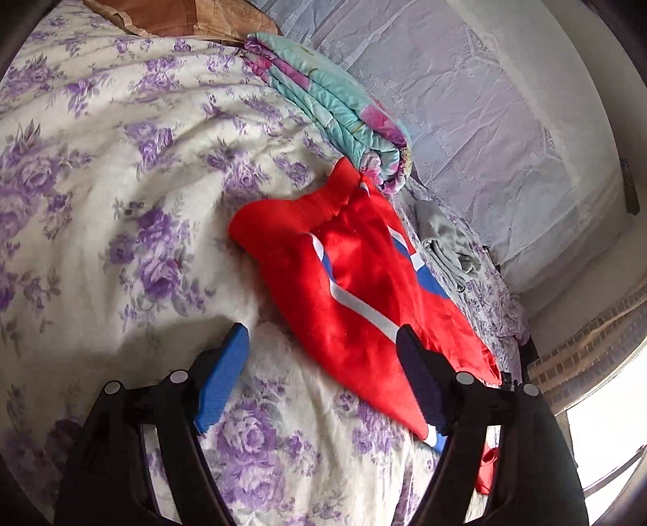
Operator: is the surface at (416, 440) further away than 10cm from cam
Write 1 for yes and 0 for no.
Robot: 1
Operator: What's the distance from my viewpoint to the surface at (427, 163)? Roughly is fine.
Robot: 76cm or so.
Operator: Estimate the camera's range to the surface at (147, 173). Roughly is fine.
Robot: Maybe 10cm.
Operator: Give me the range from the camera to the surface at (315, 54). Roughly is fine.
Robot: The depth is 41cm.
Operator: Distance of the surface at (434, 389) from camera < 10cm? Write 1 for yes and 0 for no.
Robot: 1
